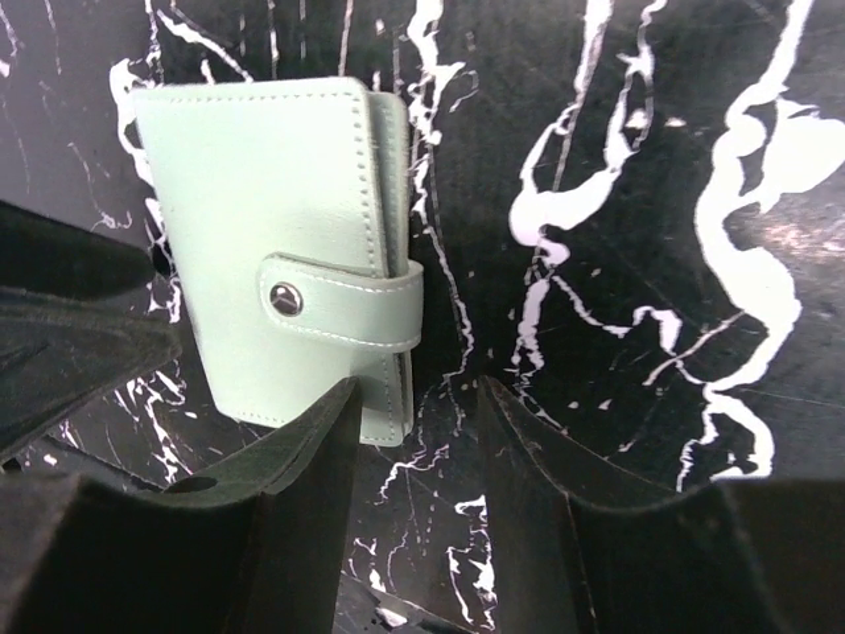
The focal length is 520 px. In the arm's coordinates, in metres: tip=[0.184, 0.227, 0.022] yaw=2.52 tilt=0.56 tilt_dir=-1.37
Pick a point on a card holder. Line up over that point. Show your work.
Card holder: pixel (280, 177)
Going straight down, the gripper lands at: (432, 373)
Offset right in the picture ≈ -0.033 m
Offset up in the picture ≈ 0.060 m
Picture right, in the arm's axes = (cos(yaw), sin(yaw)) = (cos(2.52), sin(2.52)) = (-0.813, 0.582)
Picture up, in the arm's axes = (-sin(yaw), cos(yaw)) = (-0.582, -0.813)
Move = offset right · picture right + offset up · picture up = -0.033 · (-0.813, 0.582) + 0.060 · (-0.582, -0.813) = (-0.008, -0.068) m
Target = tip + move = (0.184, 0.227) + (-0.008, -0.068) = (0.176, 0.159) m
Length of the move = √((-0.008)² + (-0.068)²) = 0.068 m
Already lined up (within 0.02 m)? 0.068 ≥ 0.02, so no
